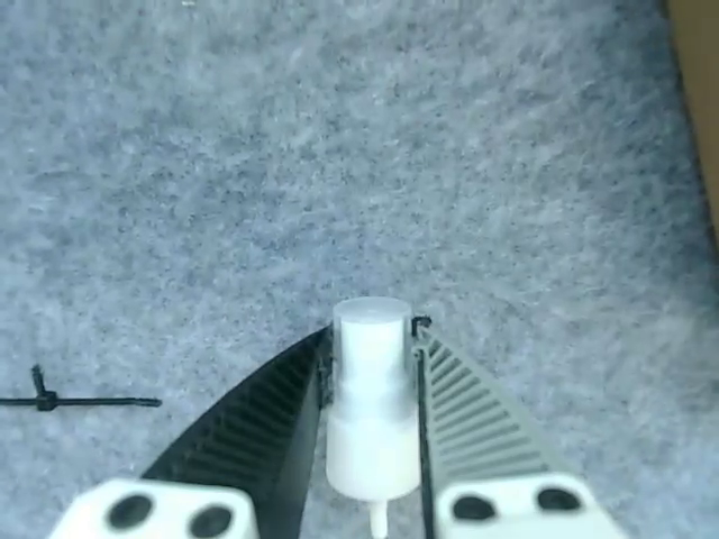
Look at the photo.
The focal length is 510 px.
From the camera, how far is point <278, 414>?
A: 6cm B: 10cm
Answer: B: 10cm
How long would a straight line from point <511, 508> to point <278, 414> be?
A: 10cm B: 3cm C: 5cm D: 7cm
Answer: C: 5cm
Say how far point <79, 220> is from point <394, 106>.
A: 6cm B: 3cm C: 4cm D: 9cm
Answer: D: 9cm
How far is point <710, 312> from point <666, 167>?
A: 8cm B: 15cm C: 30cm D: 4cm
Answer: D: 4cm
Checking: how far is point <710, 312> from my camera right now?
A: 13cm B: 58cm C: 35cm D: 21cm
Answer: A: 13cm
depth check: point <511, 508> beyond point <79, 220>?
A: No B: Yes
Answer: A: No
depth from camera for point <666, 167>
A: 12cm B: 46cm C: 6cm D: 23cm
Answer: A: 12cm
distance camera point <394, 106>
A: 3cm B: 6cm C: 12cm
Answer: C: 12cm
